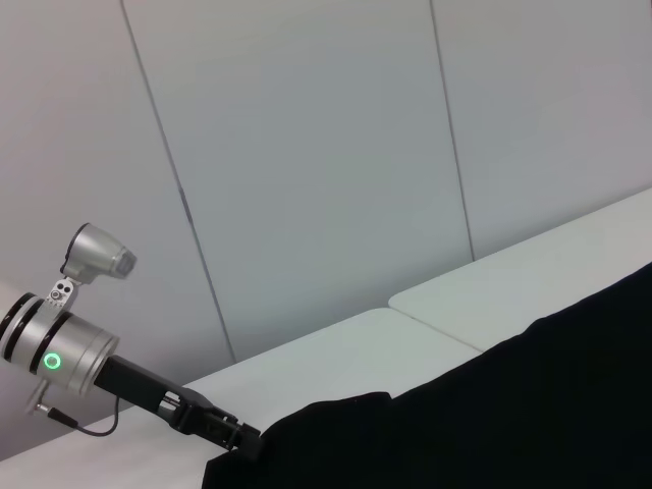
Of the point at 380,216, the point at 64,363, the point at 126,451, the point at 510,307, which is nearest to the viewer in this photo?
the point at 64,363

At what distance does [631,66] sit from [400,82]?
383mm

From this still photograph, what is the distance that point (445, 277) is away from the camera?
2.875 feet

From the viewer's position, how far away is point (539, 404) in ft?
1.766

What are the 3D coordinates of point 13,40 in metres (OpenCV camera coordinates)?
(-0.348, -0.226, 0.681)

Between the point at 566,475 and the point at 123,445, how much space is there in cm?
43.6

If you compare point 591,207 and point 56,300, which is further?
point 591,207

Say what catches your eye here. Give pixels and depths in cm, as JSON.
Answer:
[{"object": "pale panelled wall", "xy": [307, 153], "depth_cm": 82.0}]

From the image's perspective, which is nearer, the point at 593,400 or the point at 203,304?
the point at 593,400

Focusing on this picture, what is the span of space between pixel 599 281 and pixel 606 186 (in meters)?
0.309

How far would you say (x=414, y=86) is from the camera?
846mm

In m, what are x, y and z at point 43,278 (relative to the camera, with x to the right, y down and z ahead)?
(-0.348, 0.038, 0.751)

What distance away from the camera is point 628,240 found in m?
0.844

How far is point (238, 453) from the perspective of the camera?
1.789 ft

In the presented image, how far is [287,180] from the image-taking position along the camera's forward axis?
2.692ft

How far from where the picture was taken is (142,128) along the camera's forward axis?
2.449ft

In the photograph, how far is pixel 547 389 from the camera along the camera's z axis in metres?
0.556

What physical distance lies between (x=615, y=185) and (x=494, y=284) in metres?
0.342
